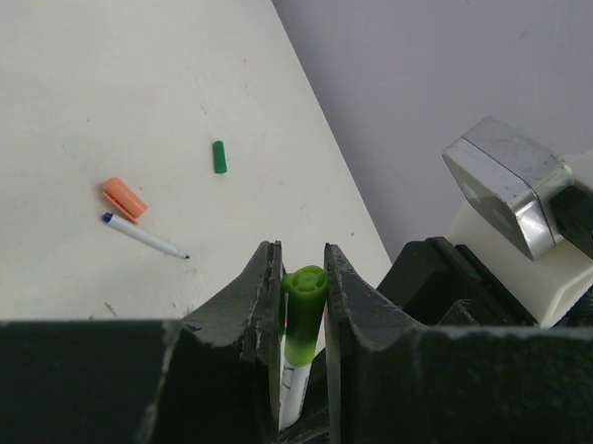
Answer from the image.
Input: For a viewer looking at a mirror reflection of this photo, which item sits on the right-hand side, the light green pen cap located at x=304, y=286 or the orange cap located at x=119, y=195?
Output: the orange cap
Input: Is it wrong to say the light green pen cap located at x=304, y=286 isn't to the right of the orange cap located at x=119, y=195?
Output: yes
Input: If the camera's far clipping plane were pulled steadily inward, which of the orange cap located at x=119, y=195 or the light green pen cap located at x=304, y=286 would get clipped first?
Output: the orange cap
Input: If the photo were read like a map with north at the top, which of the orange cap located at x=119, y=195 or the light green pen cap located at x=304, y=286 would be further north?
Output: the orange cap
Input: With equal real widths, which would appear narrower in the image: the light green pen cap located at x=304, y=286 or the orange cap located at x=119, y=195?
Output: the orange cap
